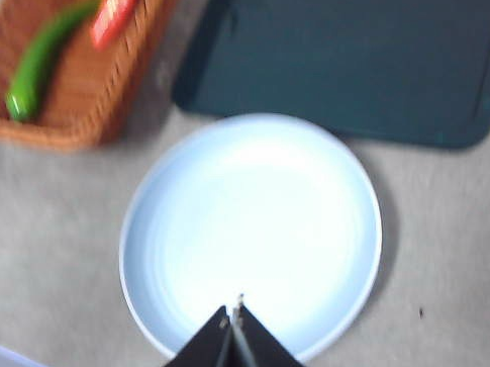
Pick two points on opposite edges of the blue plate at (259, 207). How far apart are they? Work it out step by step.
Real size ≈ 20.2 cm
Edge pixels: (123, 233), (380, 239)
Size in the image = √((380 − 123)² + (239 − 233)²) = 257 px
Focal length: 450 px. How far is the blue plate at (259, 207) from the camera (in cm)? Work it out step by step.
Distance = focal length × real size ÷ size in the image = 450 × 20.2 ÷ 257 = 35.4 cm
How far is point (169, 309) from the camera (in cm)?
35.9
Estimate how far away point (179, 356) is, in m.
0.10
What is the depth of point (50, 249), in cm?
41.7
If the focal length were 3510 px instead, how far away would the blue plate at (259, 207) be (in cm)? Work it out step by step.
Distance = focal length × real size ÷ size in the image = 3510 × 20.2 ÷ 257 = 275.9 cm
